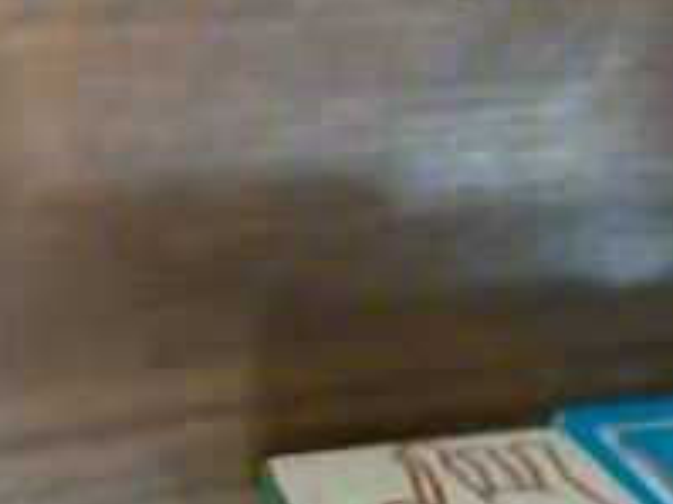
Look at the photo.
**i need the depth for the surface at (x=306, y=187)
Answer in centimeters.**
9.8 cm

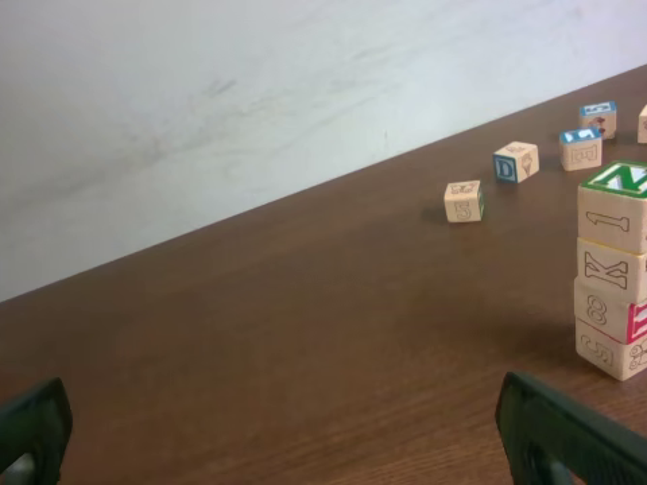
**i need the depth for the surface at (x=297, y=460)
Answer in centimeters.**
27.4 cm

